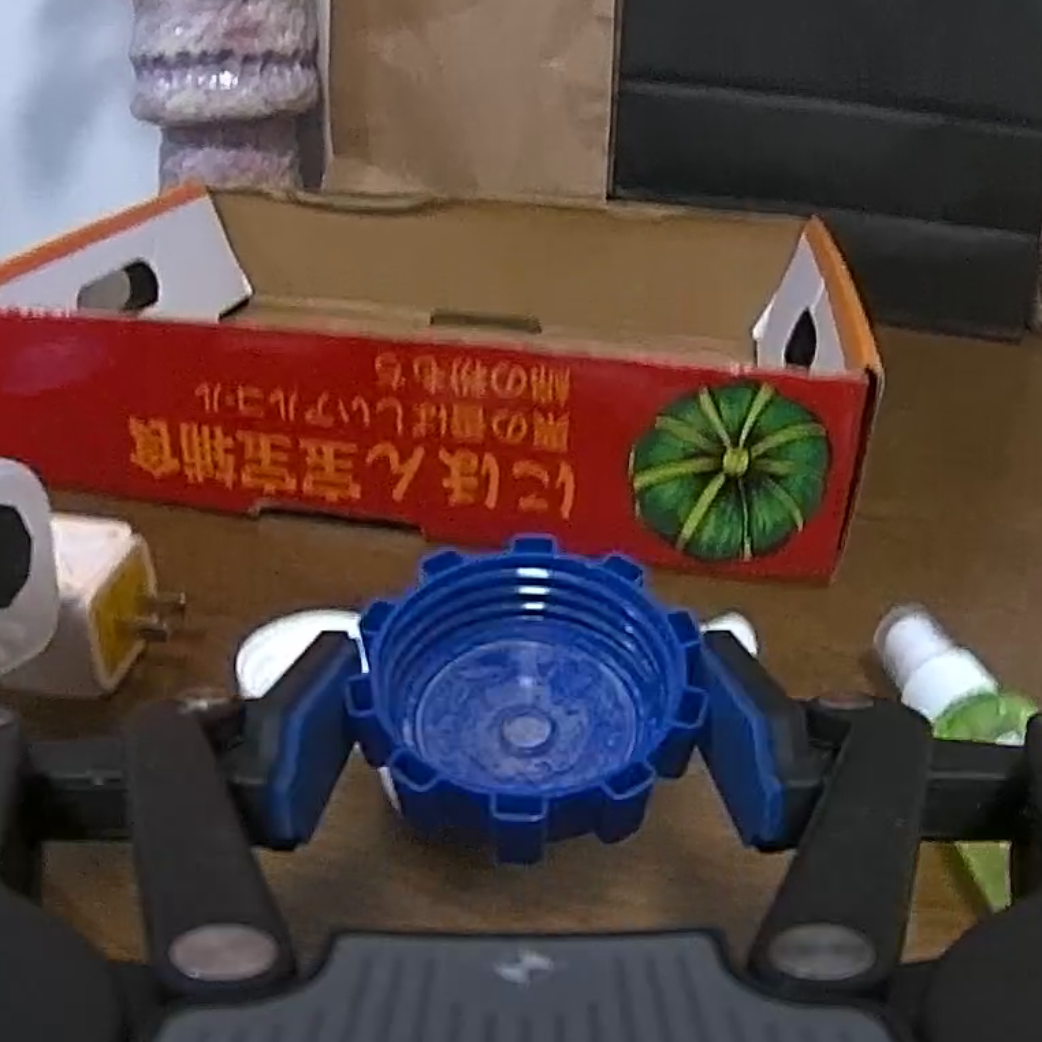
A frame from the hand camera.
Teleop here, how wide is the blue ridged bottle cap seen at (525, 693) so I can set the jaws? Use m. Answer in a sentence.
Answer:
Edge to edge, the blue ridged bottle cap seen at (525, 693) spans 0.046 m.
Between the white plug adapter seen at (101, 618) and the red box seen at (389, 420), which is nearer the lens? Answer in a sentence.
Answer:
Between the red box seen at (389, 420) and the white plug adapter seen at (101, 618), the one that comes first in depth is the white plug adapter.
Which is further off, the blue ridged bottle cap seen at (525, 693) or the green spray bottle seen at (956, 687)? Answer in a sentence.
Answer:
Between the blue ridged bottle cap seen at (525, 693) and the green spray bottle seen at (956, 687), the more distant from the lens is the green spray bottle.
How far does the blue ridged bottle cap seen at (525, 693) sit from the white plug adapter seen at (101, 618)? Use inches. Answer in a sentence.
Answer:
Measured in 3D, the distance from the white plug adapter seen at (101, 618) to the blue ridged bottle cap seen at (525, 693) is 5.6 in.
